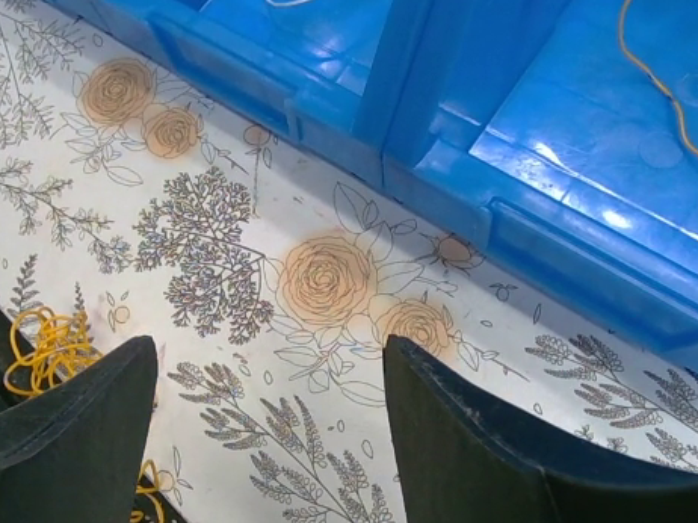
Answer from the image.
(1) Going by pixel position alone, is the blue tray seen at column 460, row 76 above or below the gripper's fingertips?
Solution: above
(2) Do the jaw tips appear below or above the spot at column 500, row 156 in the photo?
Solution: below
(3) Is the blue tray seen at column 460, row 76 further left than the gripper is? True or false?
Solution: false
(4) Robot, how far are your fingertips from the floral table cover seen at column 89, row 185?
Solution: approximately 6.8 in
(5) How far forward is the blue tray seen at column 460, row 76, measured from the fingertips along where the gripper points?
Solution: approximately 3.2 in
